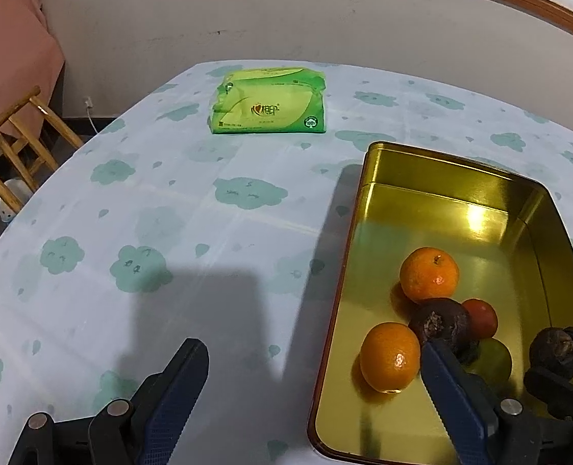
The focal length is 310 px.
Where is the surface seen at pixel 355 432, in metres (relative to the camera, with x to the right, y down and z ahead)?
(0.037, 0.112, 0.149)

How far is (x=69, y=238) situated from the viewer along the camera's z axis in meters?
0.268

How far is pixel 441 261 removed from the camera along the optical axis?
185 mm

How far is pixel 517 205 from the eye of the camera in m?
0.244

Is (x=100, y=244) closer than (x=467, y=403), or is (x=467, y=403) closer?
(x=467, y=403)

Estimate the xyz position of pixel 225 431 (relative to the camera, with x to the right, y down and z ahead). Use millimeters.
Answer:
(-38, 113, 154)

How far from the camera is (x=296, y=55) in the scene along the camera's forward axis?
999 millimetres

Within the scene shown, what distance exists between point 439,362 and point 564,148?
1.741 feet

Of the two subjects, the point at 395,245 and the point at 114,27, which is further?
the point at 114,27

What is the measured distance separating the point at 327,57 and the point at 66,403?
1.117 meters

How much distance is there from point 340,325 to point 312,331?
0.019 meters

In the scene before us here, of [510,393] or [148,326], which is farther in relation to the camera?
[148,326]

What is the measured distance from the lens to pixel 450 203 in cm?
26.6

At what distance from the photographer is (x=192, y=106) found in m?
0.436

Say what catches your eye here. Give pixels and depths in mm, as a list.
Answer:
- green tissue pack (269, 101): 329 mm
- table (225, 238): 253 mm

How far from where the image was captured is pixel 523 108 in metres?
0.752

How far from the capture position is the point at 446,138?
35.3cm

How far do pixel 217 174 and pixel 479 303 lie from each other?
0.854 ft
